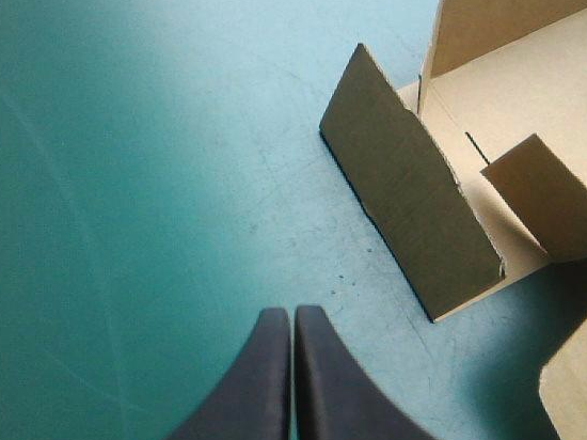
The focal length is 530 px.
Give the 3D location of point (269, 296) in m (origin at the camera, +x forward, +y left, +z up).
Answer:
(0.393, 0.018, -0.057)

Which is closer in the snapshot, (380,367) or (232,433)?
(232,433)

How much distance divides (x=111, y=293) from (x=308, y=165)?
0.593 feet

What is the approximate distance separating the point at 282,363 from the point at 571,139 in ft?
1.342

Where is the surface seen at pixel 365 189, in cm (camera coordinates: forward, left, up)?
(40.3, -5.5, 2.3)

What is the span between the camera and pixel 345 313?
0.389 m

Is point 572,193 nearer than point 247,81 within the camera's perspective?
Yes

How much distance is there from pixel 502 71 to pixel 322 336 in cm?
41.0

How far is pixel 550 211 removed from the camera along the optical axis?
0.344m

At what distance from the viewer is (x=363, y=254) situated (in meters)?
0.402

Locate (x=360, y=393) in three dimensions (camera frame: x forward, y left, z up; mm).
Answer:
(81, -10, -26)

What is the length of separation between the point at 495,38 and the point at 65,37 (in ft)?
1.206

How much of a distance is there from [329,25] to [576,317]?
308 millimetres

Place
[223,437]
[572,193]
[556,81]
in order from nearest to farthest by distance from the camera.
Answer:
[223,437] → [572,193] → [556,81]

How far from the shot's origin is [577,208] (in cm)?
32.3

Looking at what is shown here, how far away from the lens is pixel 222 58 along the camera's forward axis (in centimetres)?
45.8

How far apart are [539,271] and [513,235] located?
3.2 cm

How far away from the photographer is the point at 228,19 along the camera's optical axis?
471 millimetres

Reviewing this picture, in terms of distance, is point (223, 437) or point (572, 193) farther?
point (572, 193)

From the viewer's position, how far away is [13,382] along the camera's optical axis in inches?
14.86

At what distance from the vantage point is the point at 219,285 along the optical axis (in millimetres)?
396

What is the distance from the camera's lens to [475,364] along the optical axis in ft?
1.240

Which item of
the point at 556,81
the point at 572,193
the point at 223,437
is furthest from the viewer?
the point at 556,81
